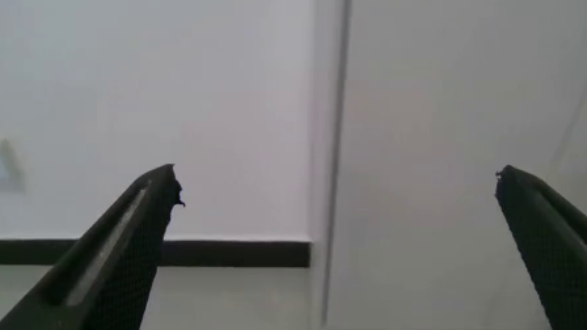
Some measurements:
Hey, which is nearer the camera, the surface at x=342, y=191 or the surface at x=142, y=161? the surface at x=342, y=191
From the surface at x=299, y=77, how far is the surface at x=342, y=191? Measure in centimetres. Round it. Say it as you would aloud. twenty-six centimetres
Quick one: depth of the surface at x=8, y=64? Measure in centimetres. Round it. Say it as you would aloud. sixty-three centimetres
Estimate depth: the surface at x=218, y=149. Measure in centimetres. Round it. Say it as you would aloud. seventy-one centimetres
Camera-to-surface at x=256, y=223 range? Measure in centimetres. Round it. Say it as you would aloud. seventy-nine centimetres
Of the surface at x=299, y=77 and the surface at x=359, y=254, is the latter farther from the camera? no
